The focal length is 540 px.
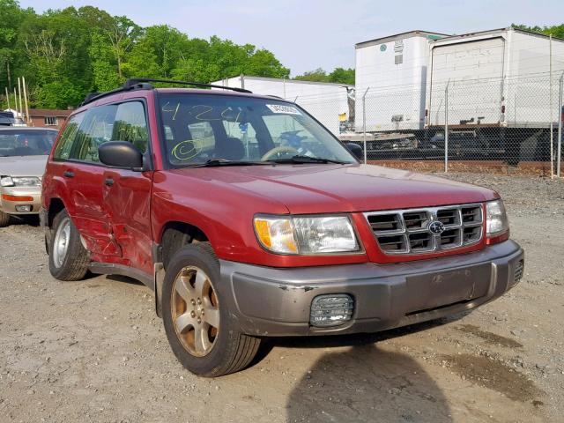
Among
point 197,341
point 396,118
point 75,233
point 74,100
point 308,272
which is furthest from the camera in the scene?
point 74,100

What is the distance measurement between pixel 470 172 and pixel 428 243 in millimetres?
12421

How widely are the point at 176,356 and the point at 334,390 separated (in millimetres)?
970

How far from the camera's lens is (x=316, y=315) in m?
2.61

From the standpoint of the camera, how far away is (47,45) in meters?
78.8

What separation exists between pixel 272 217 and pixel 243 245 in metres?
0.21

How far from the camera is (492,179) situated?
42.2 feet

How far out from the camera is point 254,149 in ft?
12.9

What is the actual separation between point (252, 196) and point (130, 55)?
72339 mm

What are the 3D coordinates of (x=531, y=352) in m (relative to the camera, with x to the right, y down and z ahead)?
(1.61, 0.91, 3.48)

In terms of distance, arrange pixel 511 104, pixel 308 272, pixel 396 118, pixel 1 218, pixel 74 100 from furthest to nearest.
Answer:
pixel 74 100, pixel 396 118, pixel 511 104, pixel 1 218, pixel 308 272

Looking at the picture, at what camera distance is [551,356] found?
342cm

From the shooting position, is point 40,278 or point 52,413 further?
point 40,278

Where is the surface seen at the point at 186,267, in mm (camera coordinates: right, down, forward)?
(-552, 323, 3115)

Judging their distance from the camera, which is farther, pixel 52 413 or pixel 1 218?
pixel 1 218

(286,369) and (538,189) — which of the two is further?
(538,189)

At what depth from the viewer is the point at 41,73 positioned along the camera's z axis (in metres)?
71.2

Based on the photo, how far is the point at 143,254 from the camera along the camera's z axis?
375 centimetres

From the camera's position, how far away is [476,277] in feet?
9.80

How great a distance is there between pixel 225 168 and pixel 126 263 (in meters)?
1.18

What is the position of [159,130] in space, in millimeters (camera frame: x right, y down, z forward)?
(-832, -549, 3680)

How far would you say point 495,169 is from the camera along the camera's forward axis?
46.8 ft

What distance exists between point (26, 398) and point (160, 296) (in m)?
0.93
